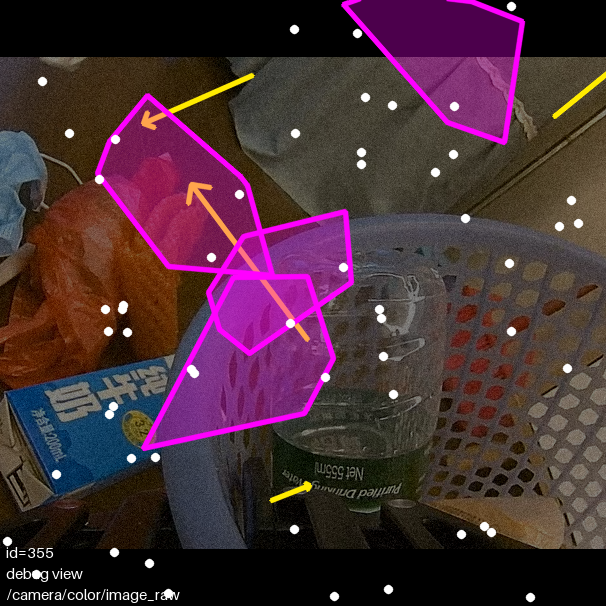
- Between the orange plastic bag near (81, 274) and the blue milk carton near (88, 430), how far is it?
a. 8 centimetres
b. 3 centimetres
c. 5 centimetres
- a
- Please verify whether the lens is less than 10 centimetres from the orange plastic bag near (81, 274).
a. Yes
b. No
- b
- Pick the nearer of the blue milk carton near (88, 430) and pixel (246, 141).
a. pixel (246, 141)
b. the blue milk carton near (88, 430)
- b
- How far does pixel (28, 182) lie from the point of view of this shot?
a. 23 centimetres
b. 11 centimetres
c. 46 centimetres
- a
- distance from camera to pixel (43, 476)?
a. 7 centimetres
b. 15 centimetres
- b
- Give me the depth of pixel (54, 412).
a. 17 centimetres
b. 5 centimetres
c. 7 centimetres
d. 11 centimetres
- a
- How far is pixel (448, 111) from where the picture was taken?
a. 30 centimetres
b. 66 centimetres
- b
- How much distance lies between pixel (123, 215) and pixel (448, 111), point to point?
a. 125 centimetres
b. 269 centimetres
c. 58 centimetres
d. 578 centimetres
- c
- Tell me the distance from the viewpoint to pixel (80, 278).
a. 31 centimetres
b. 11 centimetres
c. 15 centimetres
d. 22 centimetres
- d
